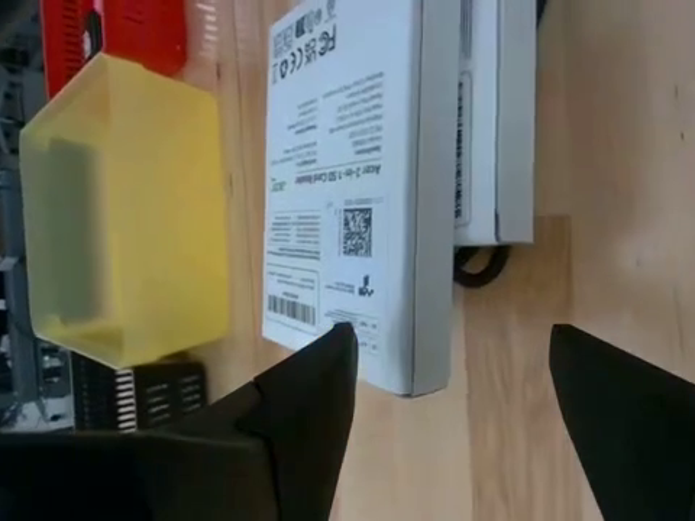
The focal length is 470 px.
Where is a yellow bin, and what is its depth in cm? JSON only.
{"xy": [119, 151], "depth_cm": 26.7}
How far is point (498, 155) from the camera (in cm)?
11.7
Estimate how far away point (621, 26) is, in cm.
14.4
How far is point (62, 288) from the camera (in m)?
0.439
